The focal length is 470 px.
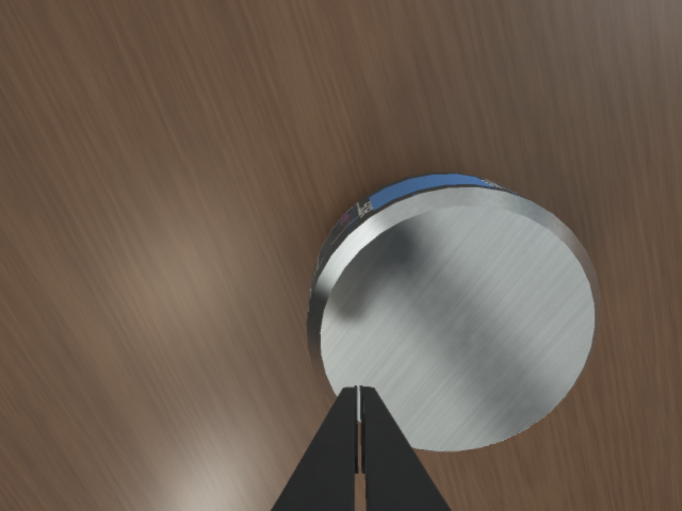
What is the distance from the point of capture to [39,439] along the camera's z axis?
18.2 cm

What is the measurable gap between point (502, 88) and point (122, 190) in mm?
124

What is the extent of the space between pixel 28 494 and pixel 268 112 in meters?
0.181

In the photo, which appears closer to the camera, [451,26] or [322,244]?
[451,26]

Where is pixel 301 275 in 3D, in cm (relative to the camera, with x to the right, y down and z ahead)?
(-1.4, 0.7, 16.3)

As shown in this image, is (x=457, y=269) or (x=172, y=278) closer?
(x=457, y=269)

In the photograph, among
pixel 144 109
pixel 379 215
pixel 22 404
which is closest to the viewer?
pixel 379 215

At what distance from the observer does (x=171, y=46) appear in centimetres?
13.9

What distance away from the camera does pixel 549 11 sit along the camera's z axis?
13.8 centimetres

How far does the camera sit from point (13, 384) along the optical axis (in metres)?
0.174

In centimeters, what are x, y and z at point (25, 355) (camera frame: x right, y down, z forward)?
(-11.4, 3.6, 17.0)

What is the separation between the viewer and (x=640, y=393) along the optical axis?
18.1 centimetres

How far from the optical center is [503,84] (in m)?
0.144

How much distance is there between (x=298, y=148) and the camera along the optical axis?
0.489ft

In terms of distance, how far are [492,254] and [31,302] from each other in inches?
6.06

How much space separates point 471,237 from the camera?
12.3 cm

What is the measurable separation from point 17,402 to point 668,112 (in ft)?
0.811
